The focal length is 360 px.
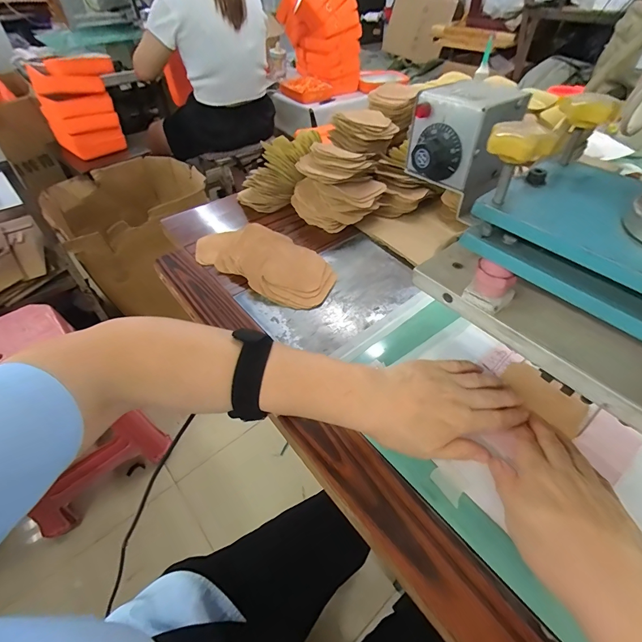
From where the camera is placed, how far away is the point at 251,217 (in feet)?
2.066

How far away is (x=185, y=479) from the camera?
104.7 cm

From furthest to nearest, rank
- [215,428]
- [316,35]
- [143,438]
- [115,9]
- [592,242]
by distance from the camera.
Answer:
1. [316,35]
2. [115,9]
3. [215,428]
4. [143,438]
5. [592,242]

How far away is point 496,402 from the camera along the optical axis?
32.9 cm

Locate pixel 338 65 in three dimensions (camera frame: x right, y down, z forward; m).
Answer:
(0.088, -1.262, 1.761)

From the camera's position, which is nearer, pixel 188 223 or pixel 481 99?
pixel 481 99

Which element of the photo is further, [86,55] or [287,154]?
[86,55]

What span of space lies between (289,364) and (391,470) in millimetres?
137

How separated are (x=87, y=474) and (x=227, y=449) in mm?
357

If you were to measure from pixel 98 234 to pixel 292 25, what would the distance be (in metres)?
1.693

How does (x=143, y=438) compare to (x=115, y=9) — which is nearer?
(x=143, y=438)

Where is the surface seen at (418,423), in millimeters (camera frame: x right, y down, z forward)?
(80, 84, 292)

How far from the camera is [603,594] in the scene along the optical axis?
0.190 m

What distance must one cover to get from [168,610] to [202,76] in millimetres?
1450

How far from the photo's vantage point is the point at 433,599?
0.851ft

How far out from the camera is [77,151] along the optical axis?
4.219 ft

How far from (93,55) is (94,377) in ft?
4.699

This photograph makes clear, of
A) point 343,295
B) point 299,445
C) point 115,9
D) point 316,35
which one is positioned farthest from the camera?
point 316,35

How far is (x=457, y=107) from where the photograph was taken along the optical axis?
30.6 cm

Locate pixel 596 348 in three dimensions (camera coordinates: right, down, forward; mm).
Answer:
(222, 22, 288)

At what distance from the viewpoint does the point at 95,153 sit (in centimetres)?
129.7

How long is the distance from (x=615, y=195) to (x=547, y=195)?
1.73 inches

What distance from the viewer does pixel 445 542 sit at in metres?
0.279
